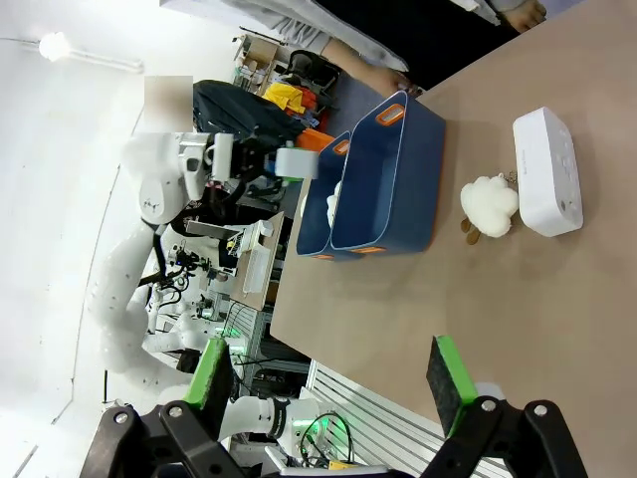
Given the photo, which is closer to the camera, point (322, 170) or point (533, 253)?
point (533, 253)

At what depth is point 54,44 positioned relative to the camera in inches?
80.57

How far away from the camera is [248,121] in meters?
2.102

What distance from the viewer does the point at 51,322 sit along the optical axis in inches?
142.51

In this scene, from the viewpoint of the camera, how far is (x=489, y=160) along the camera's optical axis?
0.481 metres

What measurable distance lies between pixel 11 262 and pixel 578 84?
517.9 centimetres

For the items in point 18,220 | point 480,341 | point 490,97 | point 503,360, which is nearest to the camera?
point 503,360

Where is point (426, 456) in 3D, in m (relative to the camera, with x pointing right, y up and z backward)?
(0.211, -0.413, -0.605)

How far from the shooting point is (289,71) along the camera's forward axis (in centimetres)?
387.1

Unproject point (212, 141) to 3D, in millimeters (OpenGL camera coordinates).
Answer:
(-183, 179, -587)

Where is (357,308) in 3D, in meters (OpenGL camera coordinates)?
(0.079, -0.126, -0.725)

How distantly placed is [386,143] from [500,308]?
466 mm

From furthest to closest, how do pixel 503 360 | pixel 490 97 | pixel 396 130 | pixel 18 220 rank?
1. pixel 18 220
2. pixel 396 130
3. pixel 490 97
4. pixel 503 360

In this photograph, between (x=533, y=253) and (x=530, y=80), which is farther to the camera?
(x=530, y=80)

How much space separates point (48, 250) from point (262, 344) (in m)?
3.322

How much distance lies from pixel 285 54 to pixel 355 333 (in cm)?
420.6

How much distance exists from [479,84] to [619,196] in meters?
0.336

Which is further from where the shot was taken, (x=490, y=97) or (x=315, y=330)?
(x=315, y=330)

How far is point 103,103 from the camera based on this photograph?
388.2cm

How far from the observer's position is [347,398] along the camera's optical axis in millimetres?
953

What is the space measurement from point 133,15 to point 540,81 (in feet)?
14.479

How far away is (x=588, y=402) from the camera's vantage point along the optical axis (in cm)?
25.4

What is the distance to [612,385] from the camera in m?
0.237
